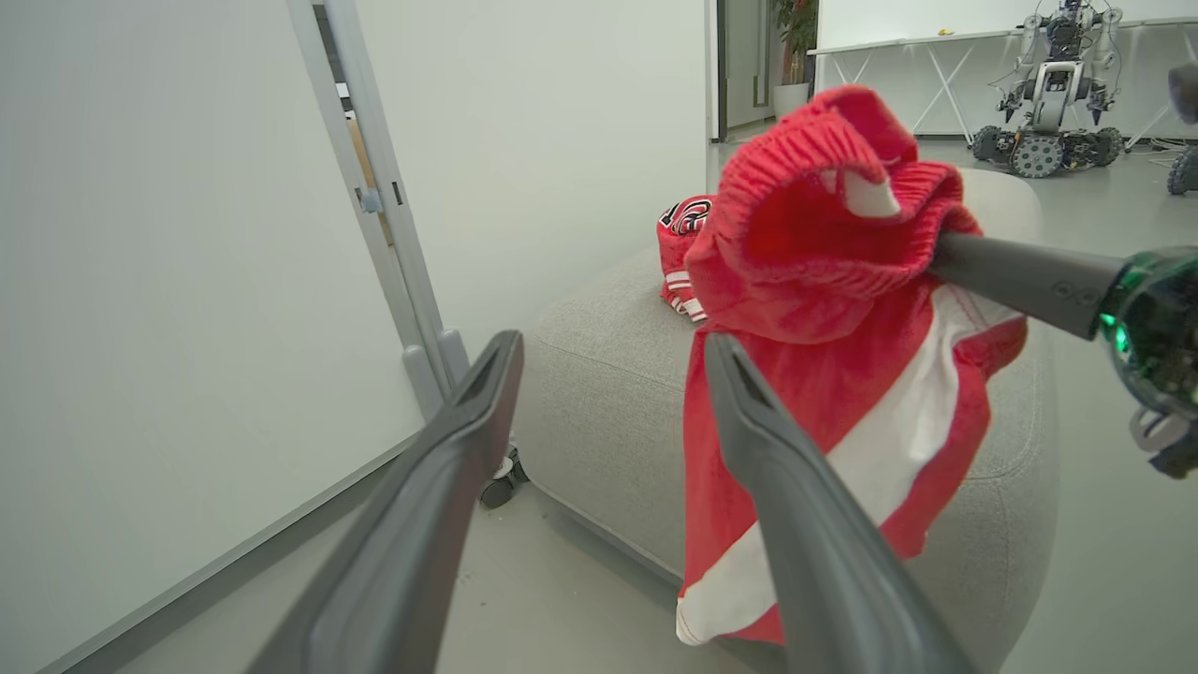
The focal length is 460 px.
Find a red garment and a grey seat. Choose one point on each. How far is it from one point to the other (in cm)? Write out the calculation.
Red garment: pixel (679, 223), depth ~ 46.2 cm
Grey seat: pixel (609, 340), depth ~ 50.0 cm
Offset across the image ~ 13.8 cm
Depth offset = 50.0 - 46.2 = 3.8 cm
Total distance = sqrt(offset across the image**2 + depth offset**2) = sqrt(13.8**2 + 3.8**2) = 14.3 cm
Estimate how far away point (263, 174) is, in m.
0.561
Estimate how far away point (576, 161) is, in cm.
95.2
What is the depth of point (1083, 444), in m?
0.708
